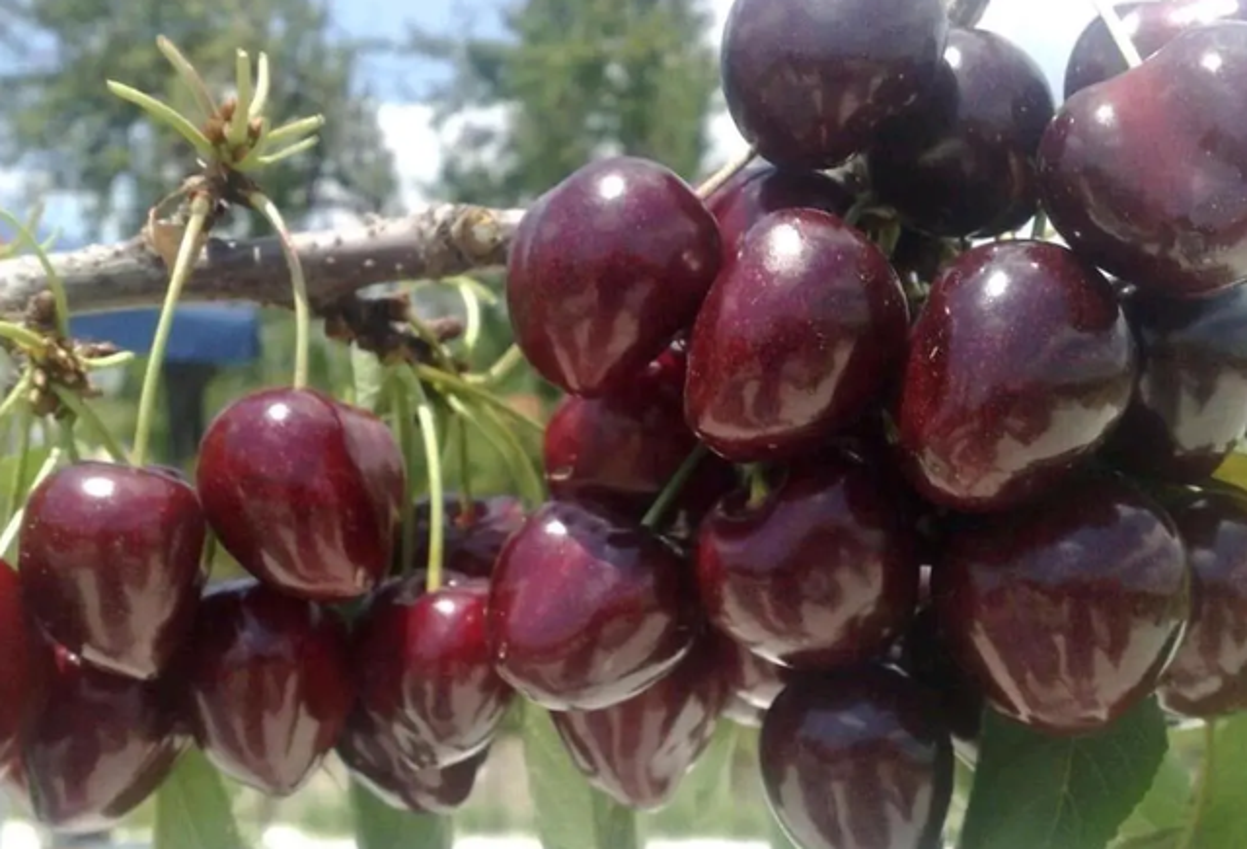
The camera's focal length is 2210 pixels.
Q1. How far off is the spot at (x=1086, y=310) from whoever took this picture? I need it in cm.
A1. 21.0 cm.

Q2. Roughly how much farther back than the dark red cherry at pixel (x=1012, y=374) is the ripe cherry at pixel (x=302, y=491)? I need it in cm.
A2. 3.3 cm.

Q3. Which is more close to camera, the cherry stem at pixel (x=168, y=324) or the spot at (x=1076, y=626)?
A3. The spot at (x=1076, y=626).

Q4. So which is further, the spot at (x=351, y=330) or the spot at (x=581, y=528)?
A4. The spot at (x=351, y=330).

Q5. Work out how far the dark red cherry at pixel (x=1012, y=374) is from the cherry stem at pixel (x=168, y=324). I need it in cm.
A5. 9.9 cm.

